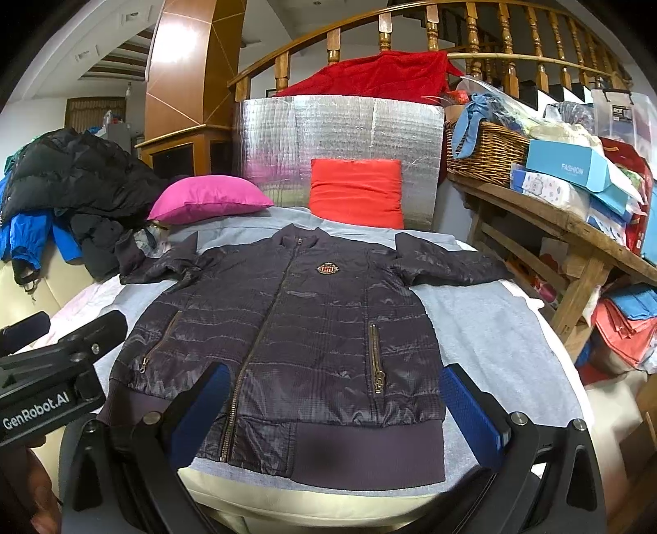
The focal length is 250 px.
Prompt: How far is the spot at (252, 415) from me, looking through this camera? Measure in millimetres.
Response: 250 millimeters

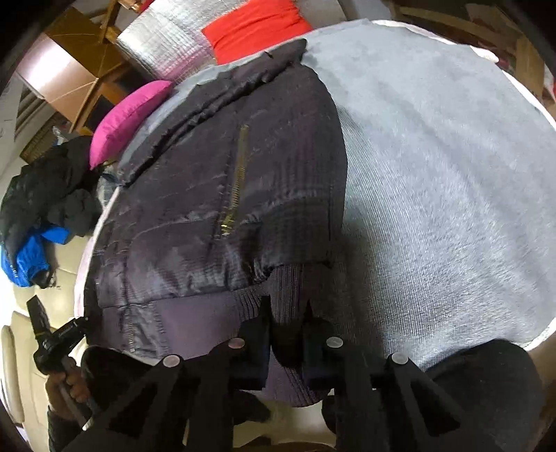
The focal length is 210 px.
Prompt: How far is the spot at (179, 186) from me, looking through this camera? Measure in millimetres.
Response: 216 millimeters

